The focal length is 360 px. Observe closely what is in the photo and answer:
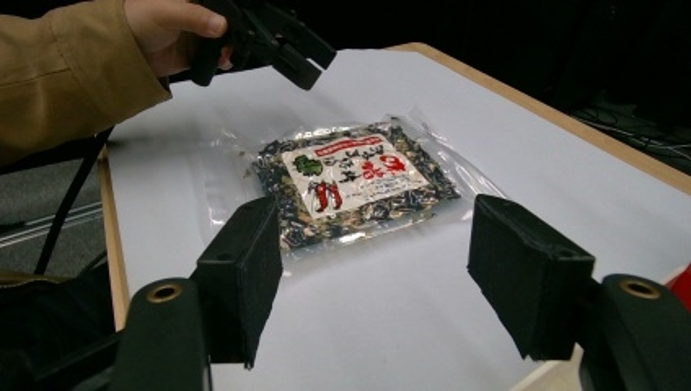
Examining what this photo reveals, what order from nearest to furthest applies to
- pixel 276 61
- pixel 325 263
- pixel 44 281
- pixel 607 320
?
pixel 607 320
pixel 325 263
pixel 276 61
pixel 44 281

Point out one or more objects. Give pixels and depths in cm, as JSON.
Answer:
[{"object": "packet", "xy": [359, 183], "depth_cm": 34.1}]

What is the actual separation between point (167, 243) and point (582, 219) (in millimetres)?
378

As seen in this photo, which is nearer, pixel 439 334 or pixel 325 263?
pixel 439 334

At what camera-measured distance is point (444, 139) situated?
42.5 centimetres

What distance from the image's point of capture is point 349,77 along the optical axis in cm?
54.8

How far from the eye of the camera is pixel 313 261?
0.953ft

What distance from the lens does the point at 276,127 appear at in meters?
0.437

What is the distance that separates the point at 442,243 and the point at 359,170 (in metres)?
0.108

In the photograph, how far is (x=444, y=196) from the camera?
0.335 m

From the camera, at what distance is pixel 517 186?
366mm

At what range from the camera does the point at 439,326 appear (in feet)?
0.823

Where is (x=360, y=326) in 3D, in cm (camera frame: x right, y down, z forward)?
(1.1, 9.3, 25.1)

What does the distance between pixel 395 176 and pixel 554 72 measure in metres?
1.524

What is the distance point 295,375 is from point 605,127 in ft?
6.717

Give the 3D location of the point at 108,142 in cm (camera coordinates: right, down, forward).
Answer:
(-27.7, -6.2, 41.2)

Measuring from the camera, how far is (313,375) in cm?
22.6

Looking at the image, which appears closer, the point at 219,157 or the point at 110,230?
the point at 110,230
